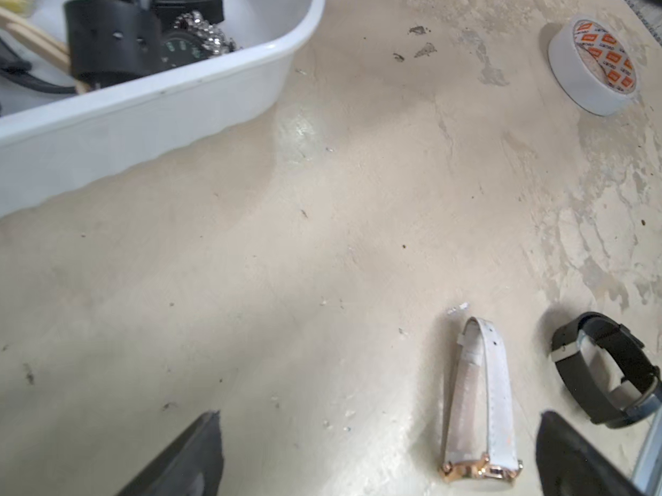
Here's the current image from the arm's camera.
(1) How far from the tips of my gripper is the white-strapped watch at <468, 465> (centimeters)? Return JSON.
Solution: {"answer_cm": 8.8}
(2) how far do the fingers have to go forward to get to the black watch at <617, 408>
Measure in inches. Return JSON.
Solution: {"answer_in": 2.6}
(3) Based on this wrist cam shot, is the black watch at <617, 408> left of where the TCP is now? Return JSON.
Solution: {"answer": false}
